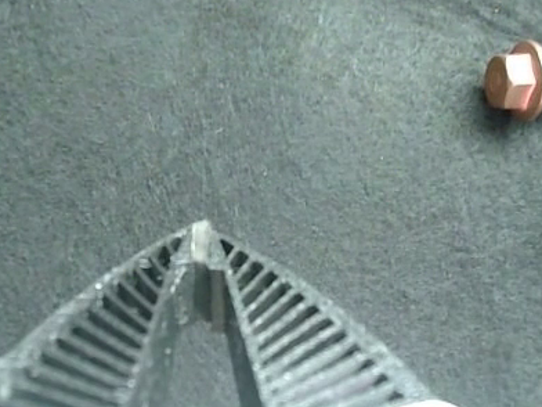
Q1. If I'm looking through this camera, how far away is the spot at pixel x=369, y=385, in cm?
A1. Estimated at 9.4 centimetres.

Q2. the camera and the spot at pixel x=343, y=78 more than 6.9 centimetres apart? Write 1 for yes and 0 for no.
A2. 1

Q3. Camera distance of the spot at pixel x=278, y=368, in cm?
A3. 9.5 centimetres or so.

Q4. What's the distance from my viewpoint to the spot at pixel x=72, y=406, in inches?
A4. Its depth is about 3.4 inches.

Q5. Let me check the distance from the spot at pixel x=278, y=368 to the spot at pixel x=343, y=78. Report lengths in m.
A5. About 0.091 metres apart.

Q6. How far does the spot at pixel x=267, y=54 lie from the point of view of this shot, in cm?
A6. Approximately 16.4 centimetres.

